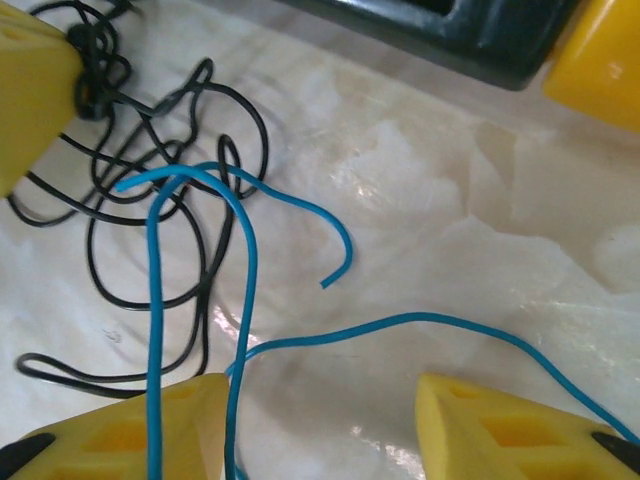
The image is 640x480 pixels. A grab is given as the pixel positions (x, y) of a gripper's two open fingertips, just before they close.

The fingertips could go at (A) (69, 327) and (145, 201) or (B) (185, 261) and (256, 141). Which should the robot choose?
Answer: B

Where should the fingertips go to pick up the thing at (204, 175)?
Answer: [[178, 258], [251, 134]]

